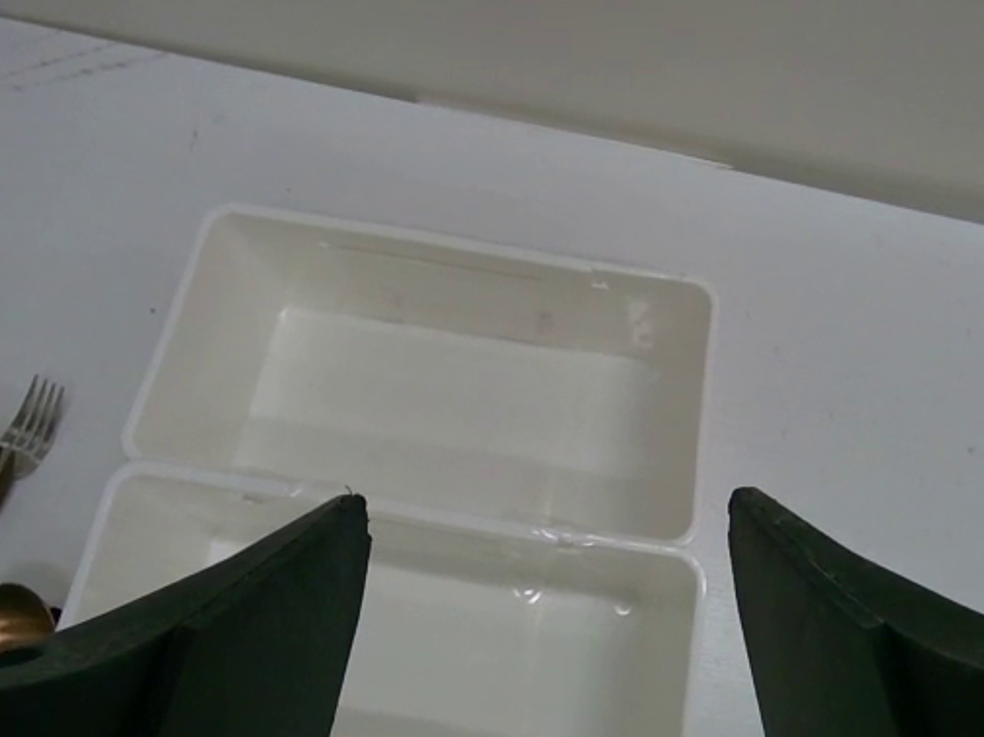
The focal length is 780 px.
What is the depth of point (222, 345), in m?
0.409
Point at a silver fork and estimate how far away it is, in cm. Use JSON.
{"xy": [30, 436], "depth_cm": 43.3}
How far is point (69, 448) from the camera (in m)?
0.436
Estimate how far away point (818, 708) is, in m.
0.095
